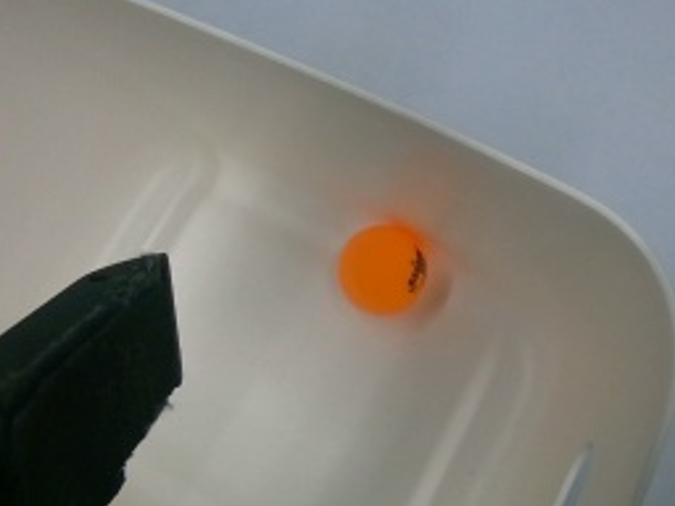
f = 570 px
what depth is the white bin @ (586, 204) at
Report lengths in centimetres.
12.0
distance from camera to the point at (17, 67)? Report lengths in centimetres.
24.0
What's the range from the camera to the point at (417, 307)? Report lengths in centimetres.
27.4
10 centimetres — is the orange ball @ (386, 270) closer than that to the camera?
Nope.
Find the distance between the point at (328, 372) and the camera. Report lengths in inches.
11.0
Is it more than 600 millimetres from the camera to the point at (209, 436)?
Nope.
